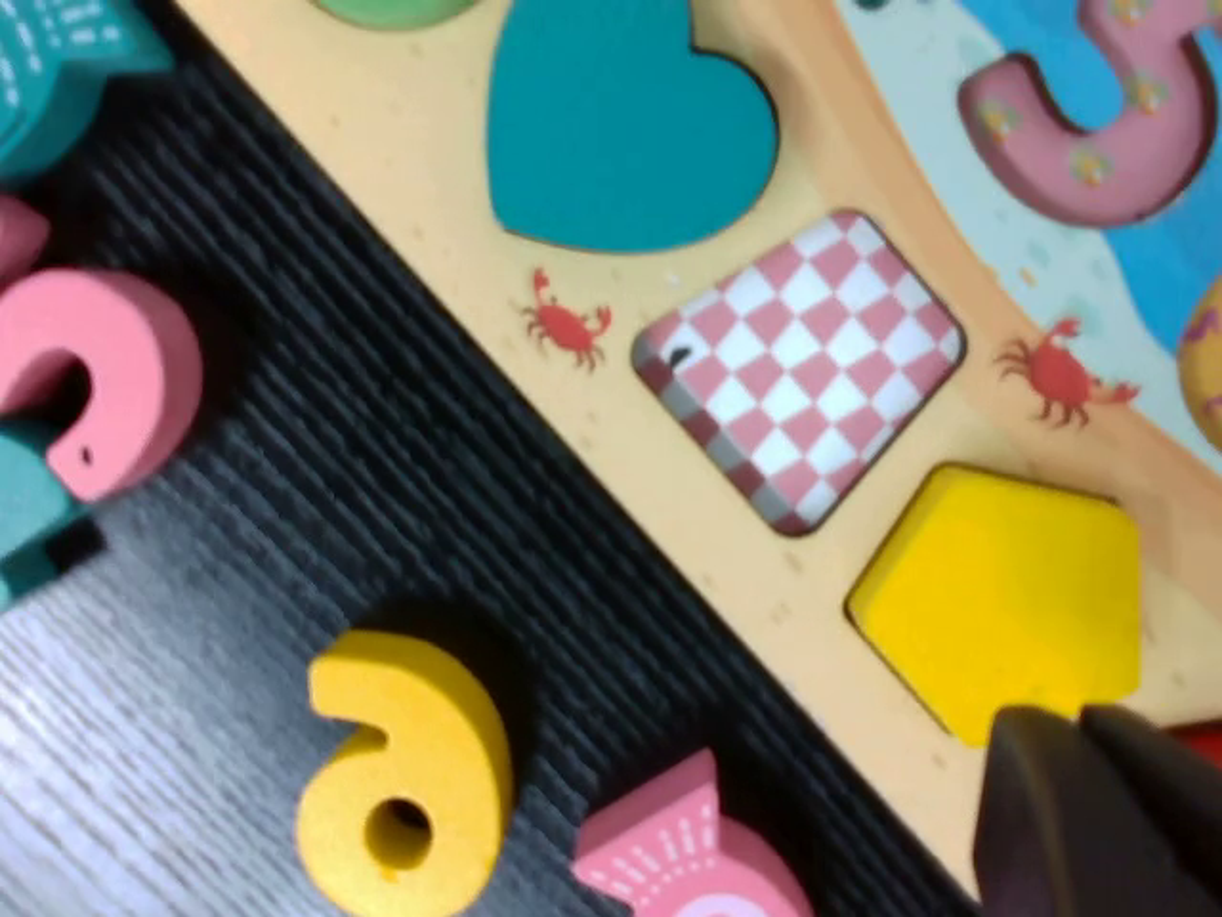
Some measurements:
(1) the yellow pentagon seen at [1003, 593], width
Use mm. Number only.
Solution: 35
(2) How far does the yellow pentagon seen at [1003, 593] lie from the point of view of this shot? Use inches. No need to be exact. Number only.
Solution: 6
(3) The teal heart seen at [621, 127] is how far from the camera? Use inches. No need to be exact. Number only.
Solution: 5
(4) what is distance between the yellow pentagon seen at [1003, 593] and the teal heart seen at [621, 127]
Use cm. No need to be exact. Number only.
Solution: 7
